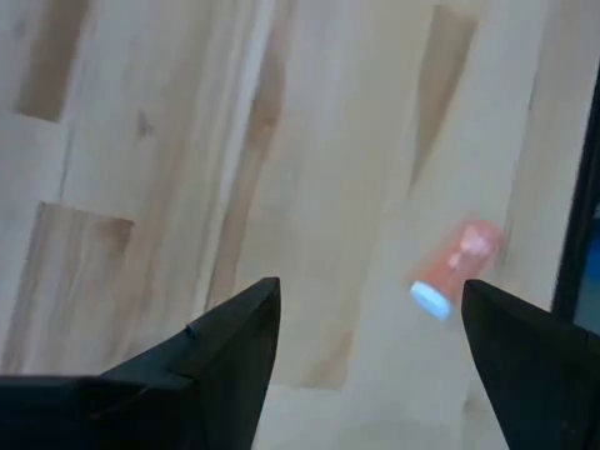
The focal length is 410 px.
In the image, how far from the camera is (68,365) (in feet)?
0.717

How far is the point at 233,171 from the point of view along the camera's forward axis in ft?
0.755

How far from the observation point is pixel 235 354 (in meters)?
0.072

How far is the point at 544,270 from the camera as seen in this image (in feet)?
0.895

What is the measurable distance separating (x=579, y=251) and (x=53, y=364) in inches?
13.22

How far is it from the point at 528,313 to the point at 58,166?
0.222 meters

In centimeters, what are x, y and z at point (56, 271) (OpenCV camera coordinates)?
(-12.2, 2.4, 21.7)

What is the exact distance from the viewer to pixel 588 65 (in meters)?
0.273

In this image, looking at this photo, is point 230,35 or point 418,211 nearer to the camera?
point 230,35

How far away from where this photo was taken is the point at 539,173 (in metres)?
0.270

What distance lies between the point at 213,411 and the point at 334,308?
0.183 m

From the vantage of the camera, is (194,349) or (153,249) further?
(153,249)

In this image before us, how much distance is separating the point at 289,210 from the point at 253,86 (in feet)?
0.237

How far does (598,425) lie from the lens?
56mm

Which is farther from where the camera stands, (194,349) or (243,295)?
(243,295)

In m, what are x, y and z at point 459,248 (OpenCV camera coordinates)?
(0.105, 0.015, 0.258)

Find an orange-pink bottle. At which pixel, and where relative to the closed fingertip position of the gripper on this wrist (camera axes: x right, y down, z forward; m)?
(455, 265), offset (0.081, 0.007, 0.150)

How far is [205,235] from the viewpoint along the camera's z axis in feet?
0.748
